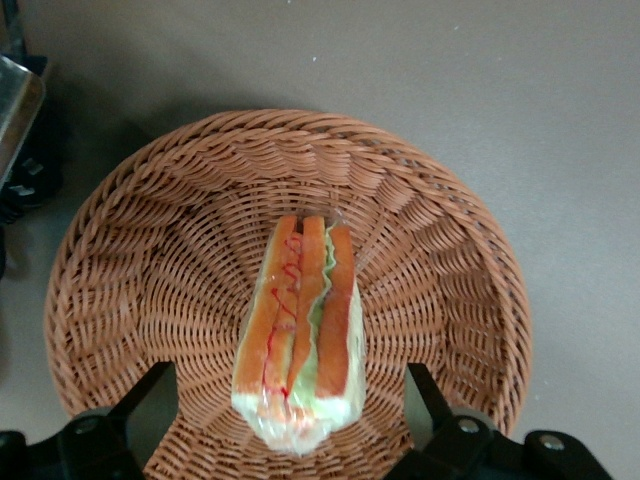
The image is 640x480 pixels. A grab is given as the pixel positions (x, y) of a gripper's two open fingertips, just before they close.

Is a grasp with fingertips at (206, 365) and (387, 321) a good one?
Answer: Yes

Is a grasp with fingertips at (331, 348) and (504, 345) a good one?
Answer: No

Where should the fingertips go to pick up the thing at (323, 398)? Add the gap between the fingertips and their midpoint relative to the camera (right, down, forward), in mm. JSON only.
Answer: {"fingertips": [[213, 337], [384, 341]], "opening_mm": 76, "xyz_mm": [-11, 42, 172]}

